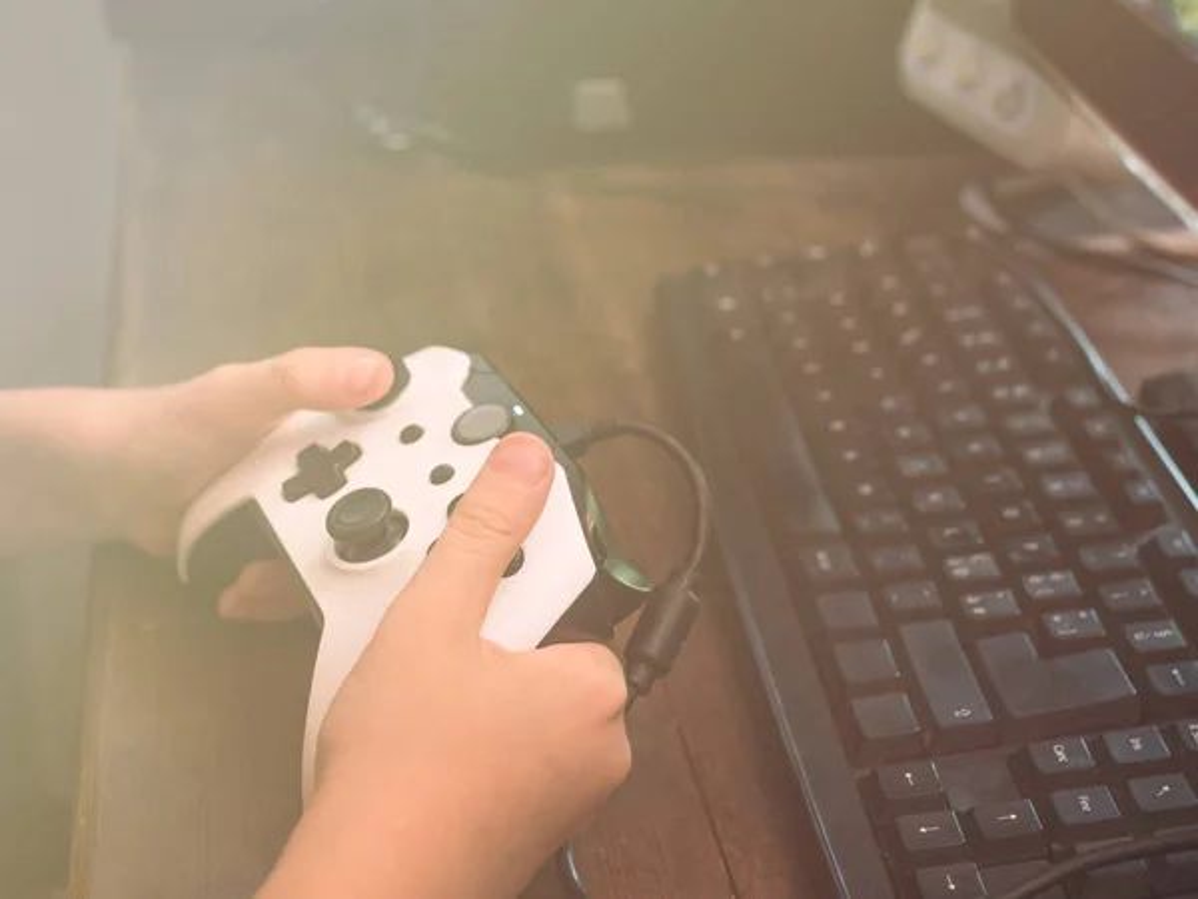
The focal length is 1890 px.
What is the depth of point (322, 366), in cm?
50.9
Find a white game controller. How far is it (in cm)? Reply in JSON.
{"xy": [398, 516], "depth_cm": 48.8}
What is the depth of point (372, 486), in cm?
49.6
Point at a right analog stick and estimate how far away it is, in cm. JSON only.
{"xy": [366, 526], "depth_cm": 47.9}
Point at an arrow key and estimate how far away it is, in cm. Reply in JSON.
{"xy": [1007, 832], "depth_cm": 46.1}
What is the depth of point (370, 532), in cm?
47.9
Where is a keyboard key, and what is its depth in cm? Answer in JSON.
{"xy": [1057, 688], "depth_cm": 49.2}
